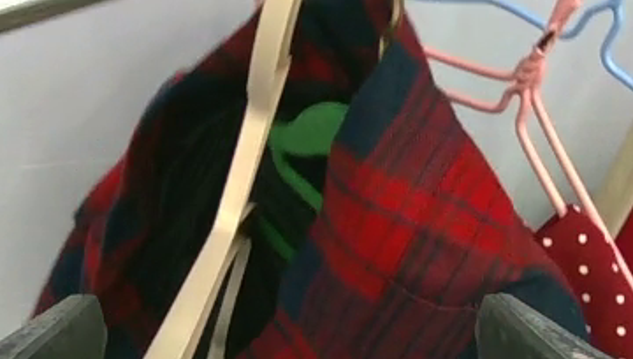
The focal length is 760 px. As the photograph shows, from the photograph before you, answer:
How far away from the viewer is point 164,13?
522 millimetres

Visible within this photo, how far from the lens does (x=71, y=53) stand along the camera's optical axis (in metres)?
0.523

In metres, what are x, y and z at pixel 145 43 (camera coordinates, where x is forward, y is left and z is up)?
(0.532, 0.120, 0.095)

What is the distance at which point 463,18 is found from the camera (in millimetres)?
584

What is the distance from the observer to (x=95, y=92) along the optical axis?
1.798ft

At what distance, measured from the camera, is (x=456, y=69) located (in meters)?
0.617

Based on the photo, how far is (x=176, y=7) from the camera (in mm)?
521

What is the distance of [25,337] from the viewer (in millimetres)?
114

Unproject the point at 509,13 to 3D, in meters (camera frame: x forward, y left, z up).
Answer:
(0.593, -0.148, 0.127)

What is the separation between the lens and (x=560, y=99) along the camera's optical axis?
2.173ft

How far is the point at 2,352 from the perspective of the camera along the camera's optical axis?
4.22 inches
